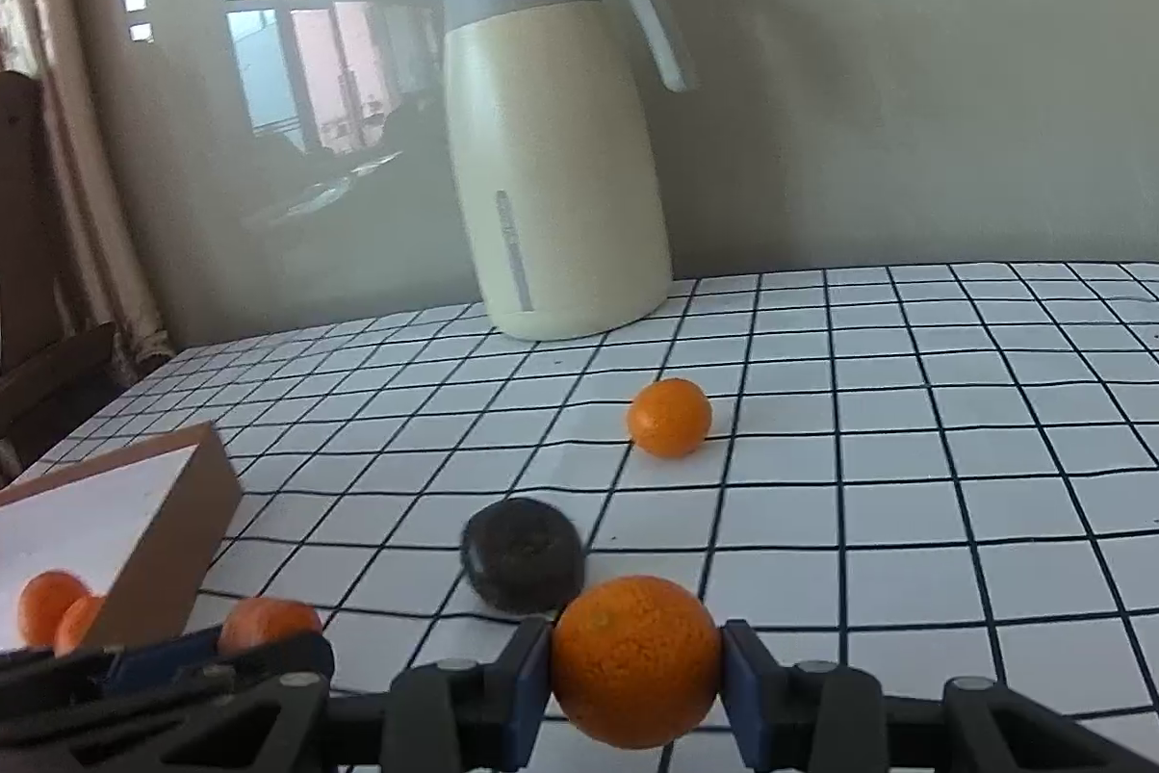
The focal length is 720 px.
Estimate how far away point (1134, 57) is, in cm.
38.4
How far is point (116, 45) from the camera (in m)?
0.54
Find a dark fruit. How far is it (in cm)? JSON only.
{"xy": [522, 553], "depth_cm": 23.7}
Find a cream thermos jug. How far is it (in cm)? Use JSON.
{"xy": [544, 114], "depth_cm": 39.5}
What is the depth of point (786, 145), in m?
0.50
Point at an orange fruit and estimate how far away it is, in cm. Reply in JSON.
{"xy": [634, 648], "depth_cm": 11.7}
